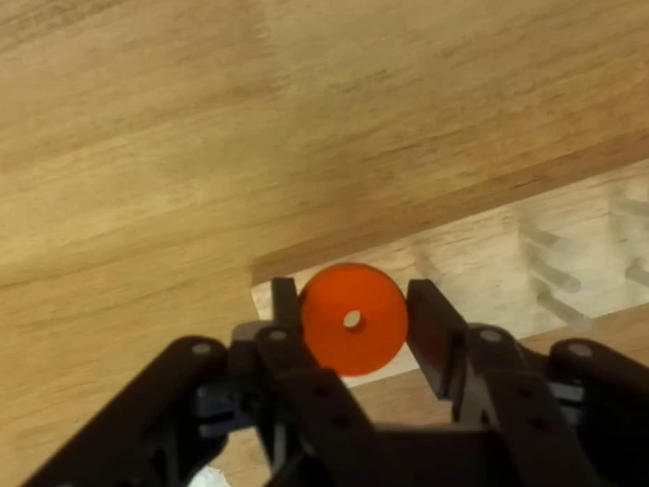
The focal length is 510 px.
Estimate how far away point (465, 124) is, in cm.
19.9
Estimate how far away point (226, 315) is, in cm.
22.2
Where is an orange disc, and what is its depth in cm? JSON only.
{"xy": [354, 313], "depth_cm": 16.5}
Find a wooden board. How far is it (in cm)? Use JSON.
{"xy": [472, 246], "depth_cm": 19.7}
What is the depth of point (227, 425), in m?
0.12
